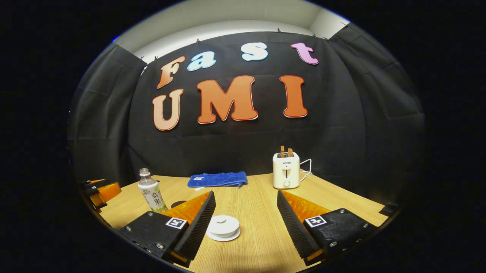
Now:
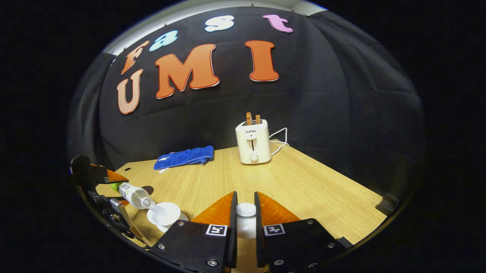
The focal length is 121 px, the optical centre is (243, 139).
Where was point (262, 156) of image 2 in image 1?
[293, 183]
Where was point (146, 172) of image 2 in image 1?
[179, 188]
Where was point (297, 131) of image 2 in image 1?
[320, 162]
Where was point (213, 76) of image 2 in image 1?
[253, 110]
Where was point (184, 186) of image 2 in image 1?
[225, 204]
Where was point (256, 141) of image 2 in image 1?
[290, 170]
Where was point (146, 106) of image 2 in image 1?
[185, 128]
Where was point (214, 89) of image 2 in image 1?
[252, 122]
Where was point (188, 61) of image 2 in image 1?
[230, 92]
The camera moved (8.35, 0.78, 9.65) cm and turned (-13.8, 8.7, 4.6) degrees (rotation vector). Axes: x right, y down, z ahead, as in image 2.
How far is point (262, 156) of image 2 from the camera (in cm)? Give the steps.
In image 1: (293, 183)
Lens distortion: too large to triangulate
Depth by eye ≈ 43.2 cm
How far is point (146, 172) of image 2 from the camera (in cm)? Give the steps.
In image 1: (179, 188)
Lens distortion: too large to triangulate
Depth by eye ≈ 45.7 cm
